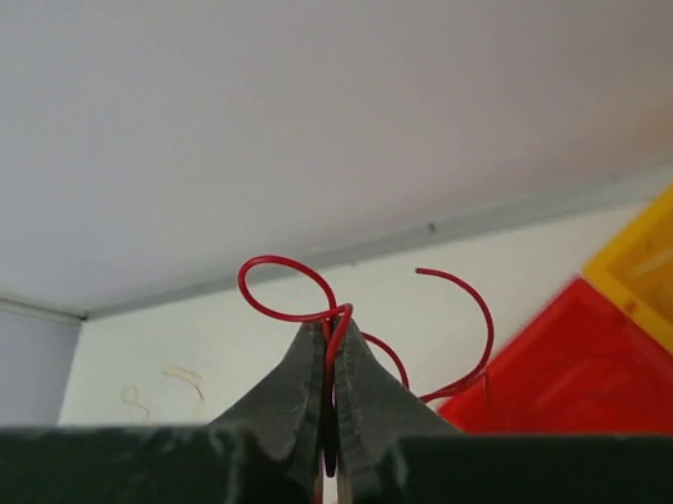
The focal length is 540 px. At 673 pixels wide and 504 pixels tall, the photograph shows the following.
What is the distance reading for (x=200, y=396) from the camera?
0.661 metres

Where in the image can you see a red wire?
(287,287)

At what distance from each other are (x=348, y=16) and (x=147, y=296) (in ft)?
2.257

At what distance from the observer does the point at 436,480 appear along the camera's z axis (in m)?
0.031

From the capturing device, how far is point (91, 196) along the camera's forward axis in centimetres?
50.0

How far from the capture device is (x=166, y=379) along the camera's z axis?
28.66 inches

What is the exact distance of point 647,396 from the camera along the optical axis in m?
0.319

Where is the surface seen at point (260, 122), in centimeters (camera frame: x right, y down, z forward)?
(-5.1, -8.6, 35.9)

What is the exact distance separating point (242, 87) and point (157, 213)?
0.248 metres

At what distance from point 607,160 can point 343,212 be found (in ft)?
0.712

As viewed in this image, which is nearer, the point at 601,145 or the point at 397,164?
the point at 601,145

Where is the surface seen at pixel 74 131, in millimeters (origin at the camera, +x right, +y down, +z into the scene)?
(-189, -87, 388)

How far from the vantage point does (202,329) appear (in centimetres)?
70.3

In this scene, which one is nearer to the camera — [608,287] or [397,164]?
[608,287]

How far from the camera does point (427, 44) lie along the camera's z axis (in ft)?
0.909

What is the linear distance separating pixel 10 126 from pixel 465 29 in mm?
323

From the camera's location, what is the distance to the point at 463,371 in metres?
0.416

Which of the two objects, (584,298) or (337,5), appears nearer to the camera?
(337,5)
